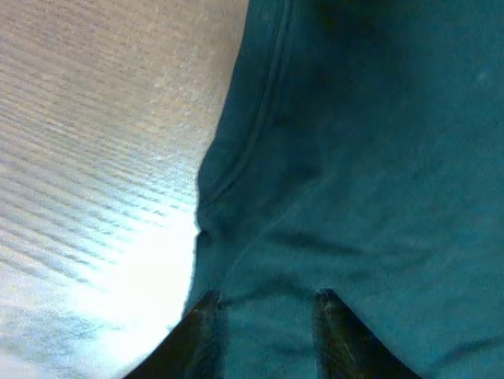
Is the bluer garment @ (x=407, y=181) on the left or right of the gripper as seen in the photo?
right
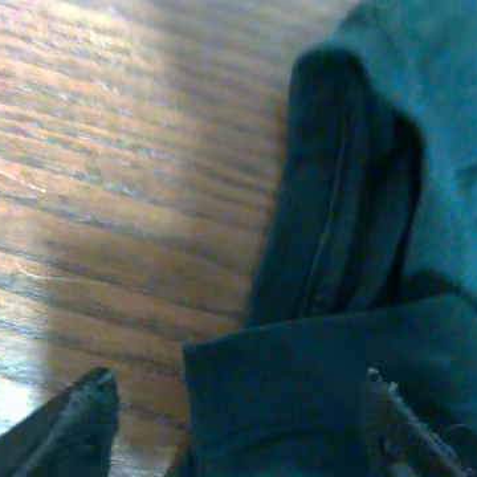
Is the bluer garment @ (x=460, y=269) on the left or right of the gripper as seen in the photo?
right
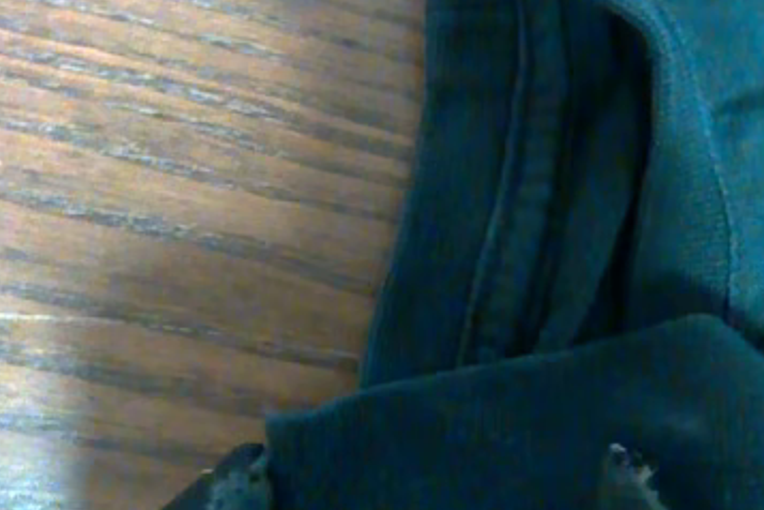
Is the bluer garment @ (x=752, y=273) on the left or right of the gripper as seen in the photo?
right
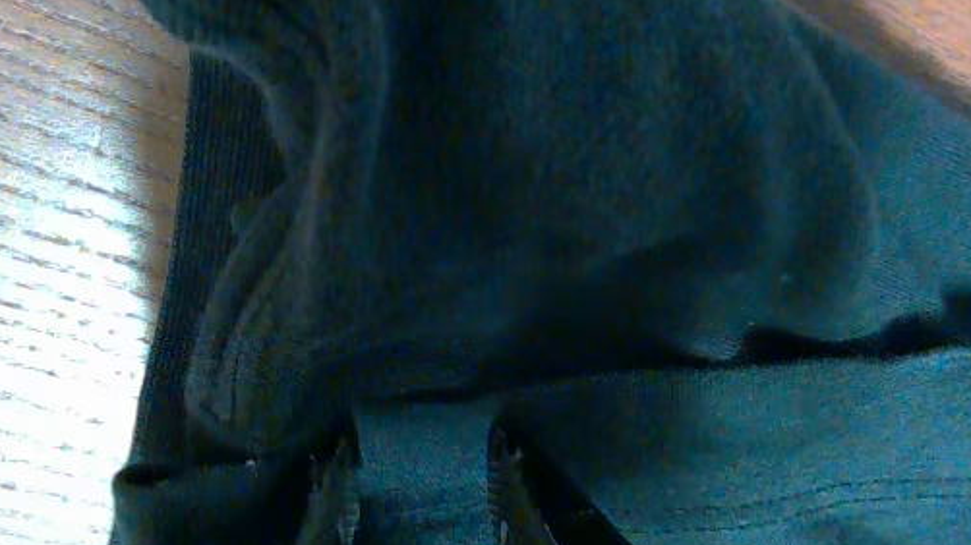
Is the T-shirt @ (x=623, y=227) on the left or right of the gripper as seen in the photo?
right
